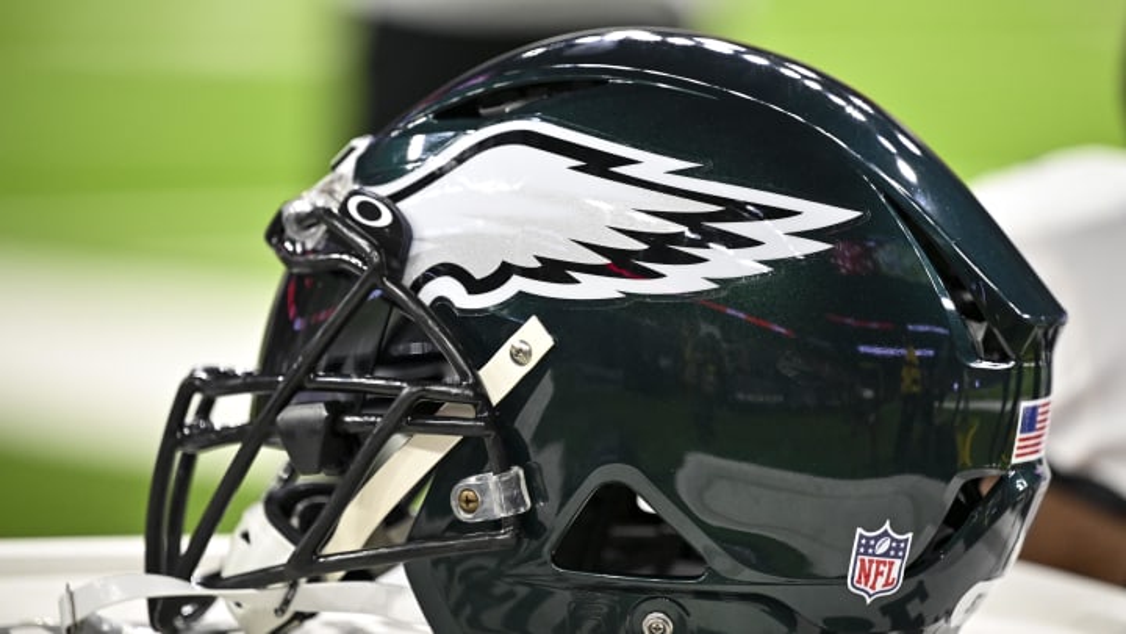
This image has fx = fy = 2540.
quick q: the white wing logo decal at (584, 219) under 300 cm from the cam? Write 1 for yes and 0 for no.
1

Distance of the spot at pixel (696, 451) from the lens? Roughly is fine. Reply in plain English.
Estimated at 111 cm.

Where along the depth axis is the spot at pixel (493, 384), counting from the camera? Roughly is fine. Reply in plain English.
114 cm from the camera.

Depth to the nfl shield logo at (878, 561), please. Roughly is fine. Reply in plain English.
Its depth is about 112 cm.

